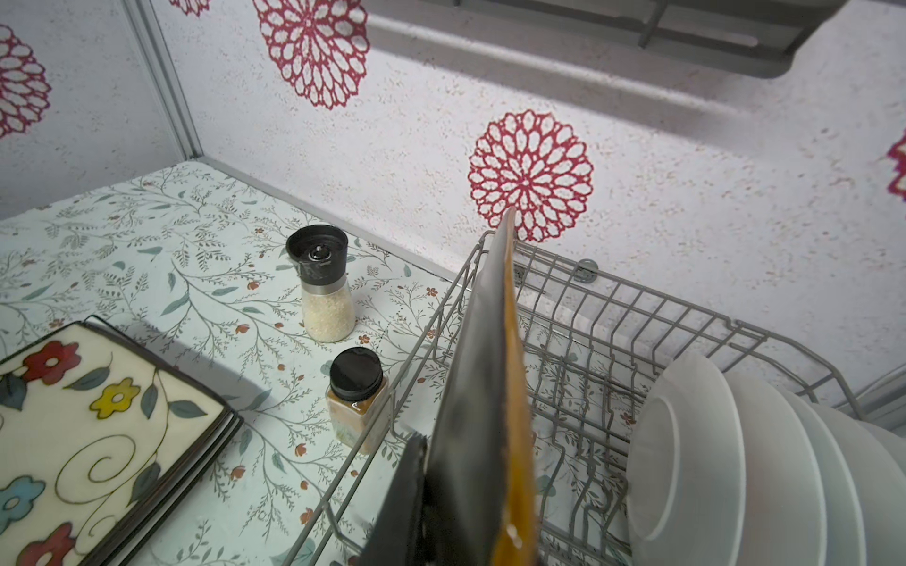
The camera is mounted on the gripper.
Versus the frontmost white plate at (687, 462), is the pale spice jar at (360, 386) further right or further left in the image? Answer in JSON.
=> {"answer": "left"}
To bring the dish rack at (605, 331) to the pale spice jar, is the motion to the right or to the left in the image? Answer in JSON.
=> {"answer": "left"}
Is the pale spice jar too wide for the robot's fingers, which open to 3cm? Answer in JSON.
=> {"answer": true}
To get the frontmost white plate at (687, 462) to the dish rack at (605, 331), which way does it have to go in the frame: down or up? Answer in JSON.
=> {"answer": "up"}
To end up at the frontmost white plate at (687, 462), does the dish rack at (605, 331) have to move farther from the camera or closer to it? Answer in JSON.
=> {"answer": "closer"}
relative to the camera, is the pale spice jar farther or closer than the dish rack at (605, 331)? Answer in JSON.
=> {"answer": "closer"}
